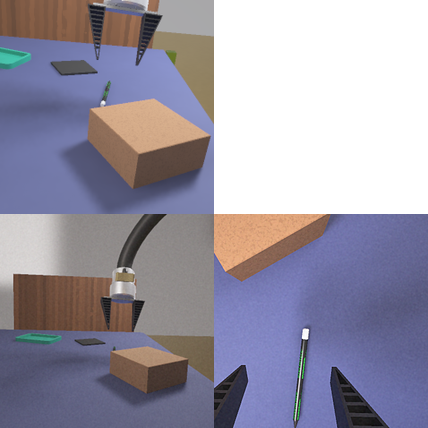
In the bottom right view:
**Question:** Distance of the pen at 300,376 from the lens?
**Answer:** Estimated at 0.208 m.

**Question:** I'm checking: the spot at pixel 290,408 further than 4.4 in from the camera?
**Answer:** yes

